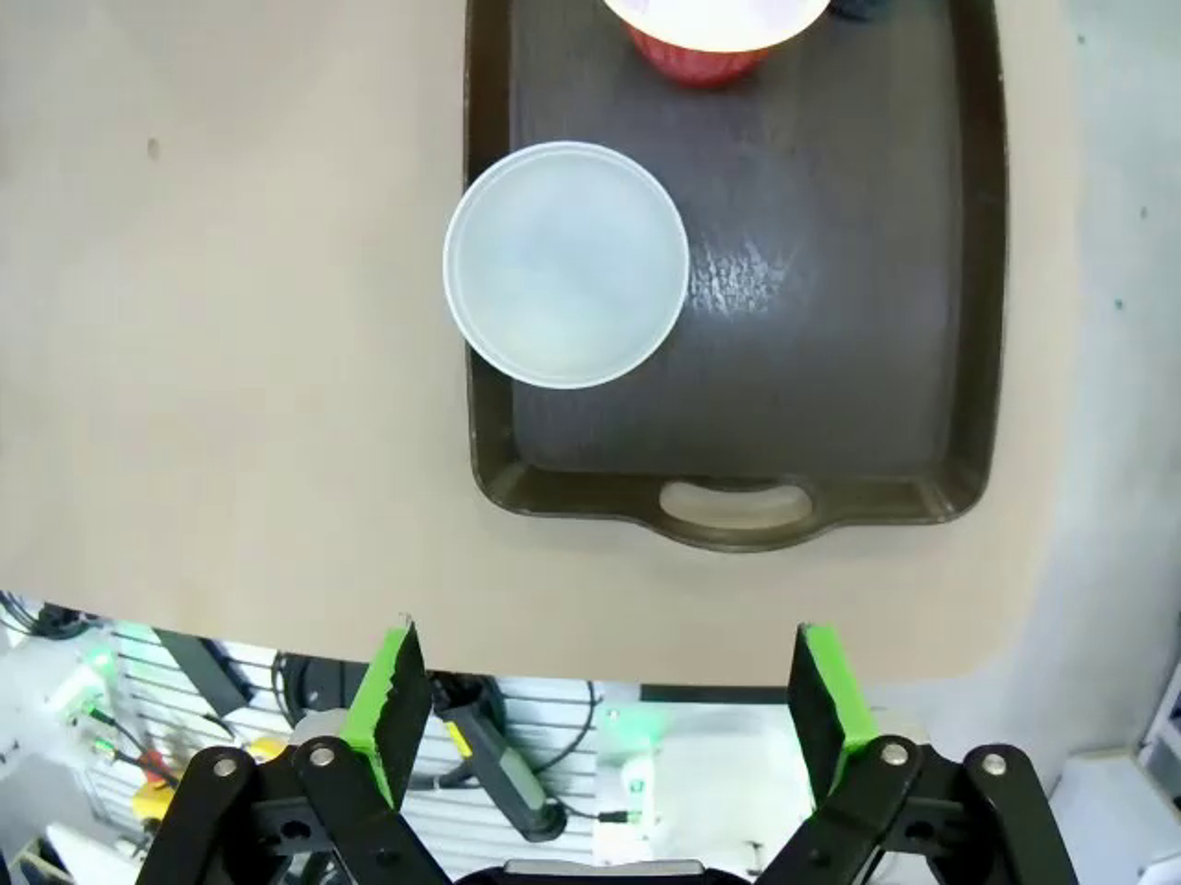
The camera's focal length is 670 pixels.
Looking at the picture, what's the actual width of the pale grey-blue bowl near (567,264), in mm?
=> About 117 mm.
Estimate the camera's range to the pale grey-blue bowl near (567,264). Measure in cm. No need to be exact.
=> That's 34 cm.
